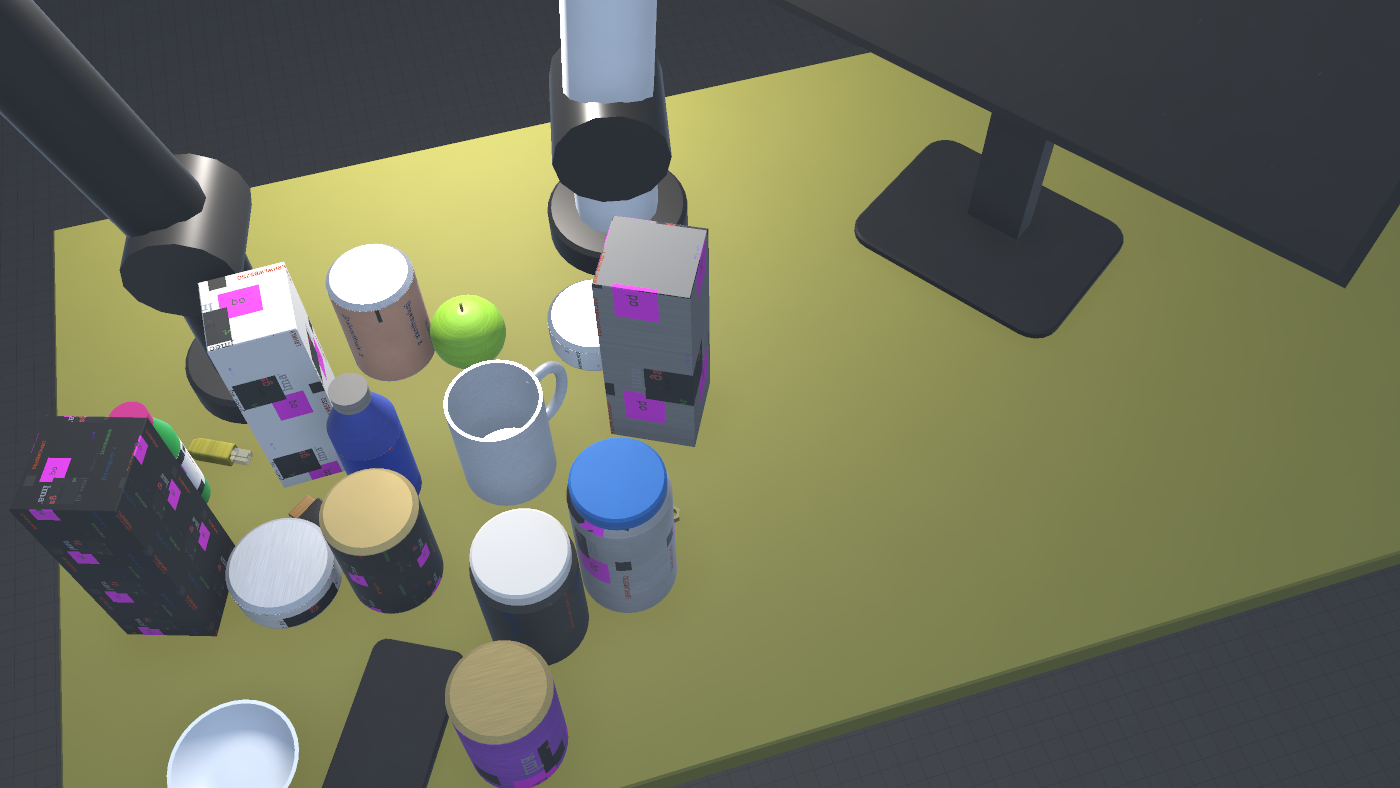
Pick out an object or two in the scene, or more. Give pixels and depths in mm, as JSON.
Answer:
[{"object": "can", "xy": [381, 311], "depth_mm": 1050}, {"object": "box", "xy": [126, 524], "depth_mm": 844}]

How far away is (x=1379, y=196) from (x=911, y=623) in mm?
468

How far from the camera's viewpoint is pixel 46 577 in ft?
6.180

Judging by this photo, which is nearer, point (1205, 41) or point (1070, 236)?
point (1205, 41)

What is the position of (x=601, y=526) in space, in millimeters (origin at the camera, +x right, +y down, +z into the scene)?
(-70, 94, 889)

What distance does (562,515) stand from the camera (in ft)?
3.460

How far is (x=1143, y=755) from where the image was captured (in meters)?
1.712

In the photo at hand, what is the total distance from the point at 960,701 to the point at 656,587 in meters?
0.919

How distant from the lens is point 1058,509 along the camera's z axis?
1.052 m

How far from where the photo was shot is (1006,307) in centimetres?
116.0

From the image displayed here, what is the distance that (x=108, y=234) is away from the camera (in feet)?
4.062

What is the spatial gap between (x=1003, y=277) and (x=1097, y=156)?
0.159m

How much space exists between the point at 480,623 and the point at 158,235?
38.2 centimetres

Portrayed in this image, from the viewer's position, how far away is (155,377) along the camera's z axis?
1.140 m

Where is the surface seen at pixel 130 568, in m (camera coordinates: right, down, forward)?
(-0.407, 0.125, 0.899)

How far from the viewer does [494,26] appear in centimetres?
257.5

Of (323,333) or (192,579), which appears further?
(323,333)

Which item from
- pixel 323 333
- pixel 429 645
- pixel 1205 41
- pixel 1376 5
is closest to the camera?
pixel 1376 5
